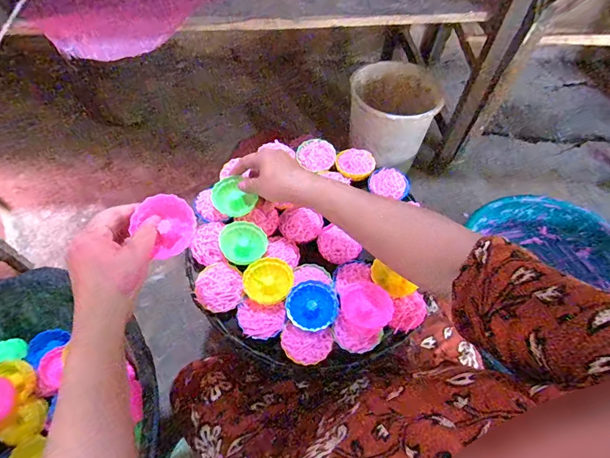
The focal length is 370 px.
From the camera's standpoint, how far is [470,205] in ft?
3.566

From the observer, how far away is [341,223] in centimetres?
43.7

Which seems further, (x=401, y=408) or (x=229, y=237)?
(x=229, y=237)

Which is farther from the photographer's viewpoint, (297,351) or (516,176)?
(516,176)

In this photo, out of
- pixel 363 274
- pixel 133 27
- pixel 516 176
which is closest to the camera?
pixel 363 274

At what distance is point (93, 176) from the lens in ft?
3.568

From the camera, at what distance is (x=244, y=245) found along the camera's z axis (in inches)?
19.35

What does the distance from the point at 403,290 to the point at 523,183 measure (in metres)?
0.845

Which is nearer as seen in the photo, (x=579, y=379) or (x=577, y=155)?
(x=579, y=379)

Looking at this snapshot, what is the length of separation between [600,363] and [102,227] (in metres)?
0.386

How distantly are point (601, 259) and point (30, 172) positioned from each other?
4.859 feet

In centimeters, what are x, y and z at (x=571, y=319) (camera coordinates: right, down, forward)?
(18.5, 6.3, 25.7)

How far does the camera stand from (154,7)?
71.8cm

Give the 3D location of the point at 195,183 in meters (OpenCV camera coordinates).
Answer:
(-0.320, -0.134, 1.100)

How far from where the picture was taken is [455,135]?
1.028 m

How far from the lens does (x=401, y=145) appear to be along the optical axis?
98.2 centimetres

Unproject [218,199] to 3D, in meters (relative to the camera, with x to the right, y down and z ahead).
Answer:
(-0.118, -0.041, 0.513)

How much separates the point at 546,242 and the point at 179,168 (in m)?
1.009

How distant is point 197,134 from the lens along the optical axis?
1215 millimetres

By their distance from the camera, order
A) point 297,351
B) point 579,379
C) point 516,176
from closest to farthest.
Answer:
1. point 579,379
2. point 297,351
3. point 516,176

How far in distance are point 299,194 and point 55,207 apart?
0.888m

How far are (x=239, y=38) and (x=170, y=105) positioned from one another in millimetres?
318

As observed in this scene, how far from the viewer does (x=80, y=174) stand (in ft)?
3.548
